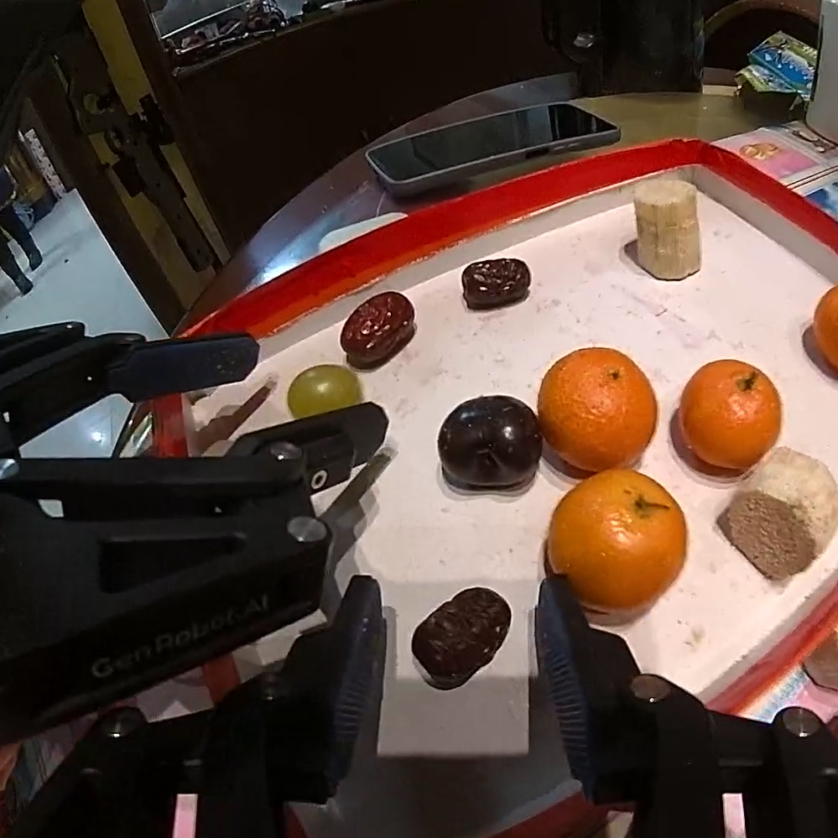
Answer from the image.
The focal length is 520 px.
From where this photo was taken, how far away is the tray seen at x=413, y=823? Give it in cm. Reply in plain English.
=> I'd say 10.9 centimetres.
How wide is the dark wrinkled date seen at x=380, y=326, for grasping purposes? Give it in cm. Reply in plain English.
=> About 3.1 centimetres.
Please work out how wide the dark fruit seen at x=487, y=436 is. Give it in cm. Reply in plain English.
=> It's about 2.9 centimetres across.
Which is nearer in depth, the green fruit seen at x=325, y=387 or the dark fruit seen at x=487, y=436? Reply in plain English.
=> Closer: the dark fruit
